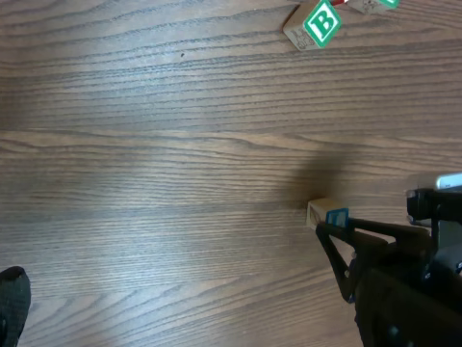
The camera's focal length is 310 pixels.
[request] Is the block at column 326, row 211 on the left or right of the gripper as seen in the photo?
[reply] right
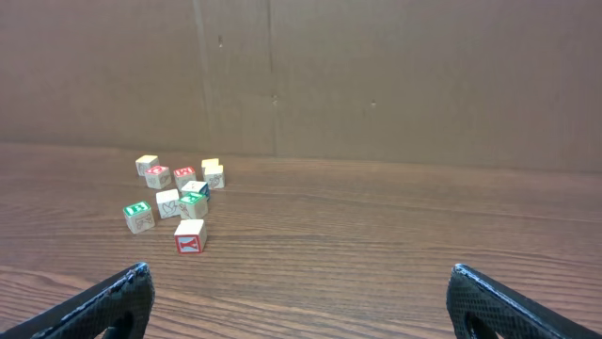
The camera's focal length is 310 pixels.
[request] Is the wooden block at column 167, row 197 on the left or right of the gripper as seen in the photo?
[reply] left
